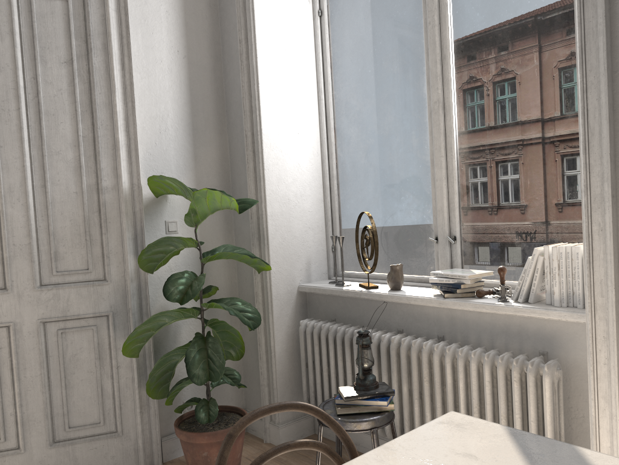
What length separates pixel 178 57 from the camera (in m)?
3.19

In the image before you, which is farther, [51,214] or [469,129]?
[51,214]

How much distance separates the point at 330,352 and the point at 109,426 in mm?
1306

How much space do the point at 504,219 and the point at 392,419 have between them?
1.07 m

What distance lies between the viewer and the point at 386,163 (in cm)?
309

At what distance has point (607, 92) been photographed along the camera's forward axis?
5.51 feet

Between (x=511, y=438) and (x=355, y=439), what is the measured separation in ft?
6.13

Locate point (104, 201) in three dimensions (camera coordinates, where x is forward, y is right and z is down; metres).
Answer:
(2.93, -1.12, -0.20)

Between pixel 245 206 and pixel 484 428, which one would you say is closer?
pixel 484 428

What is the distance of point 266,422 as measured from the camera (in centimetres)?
326

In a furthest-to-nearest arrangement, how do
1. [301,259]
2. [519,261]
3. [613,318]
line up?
1. [301,259]
2. [519,261]
3. [613,318]

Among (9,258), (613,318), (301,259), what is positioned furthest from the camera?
(301,259)

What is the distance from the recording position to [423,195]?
2.91 metres

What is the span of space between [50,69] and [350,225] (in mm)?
1897

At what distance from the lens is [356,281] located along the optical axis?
10.8 feet

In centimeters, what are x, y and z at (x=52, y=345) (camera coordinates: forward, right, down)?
(289, -139, 58)

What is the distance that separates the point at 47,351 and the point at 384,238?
1.96 metres

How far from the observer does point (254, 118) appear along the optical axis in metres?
3.17

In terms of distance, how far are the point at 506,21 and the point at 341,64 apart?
1.10 m

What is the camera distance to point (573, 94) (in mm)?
2287

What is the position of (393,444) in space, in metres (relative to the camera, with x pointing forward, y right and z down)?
(1.36, 0.21, 0.53)

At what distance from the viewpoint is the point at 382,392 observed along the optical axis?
7.51 ft

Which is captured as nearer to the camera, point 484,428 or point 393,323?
point 484,428
